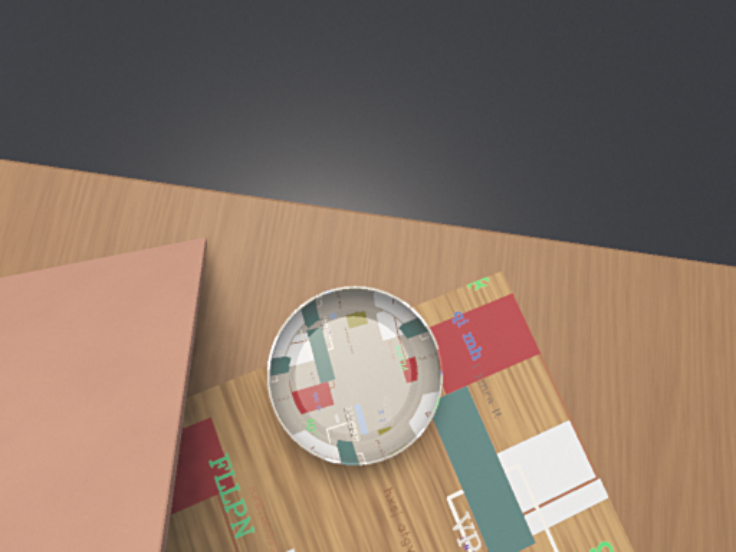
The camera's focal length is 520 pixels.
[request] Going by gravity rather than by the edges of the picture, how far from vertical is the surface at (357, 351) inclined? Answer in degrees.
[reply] 90 deg.
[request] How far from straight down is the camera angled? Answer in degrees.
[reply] 14 deg.
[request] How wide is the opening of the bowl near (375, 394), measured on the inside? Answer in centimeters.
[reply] 9.5 cm.
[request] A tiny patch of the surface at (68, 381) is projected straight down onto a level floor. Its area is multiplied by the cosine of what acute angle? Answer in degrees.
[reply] 50 deg.
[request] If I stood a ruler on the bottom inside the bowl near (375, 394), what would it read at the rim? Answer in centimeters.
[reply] 2.4 cm.
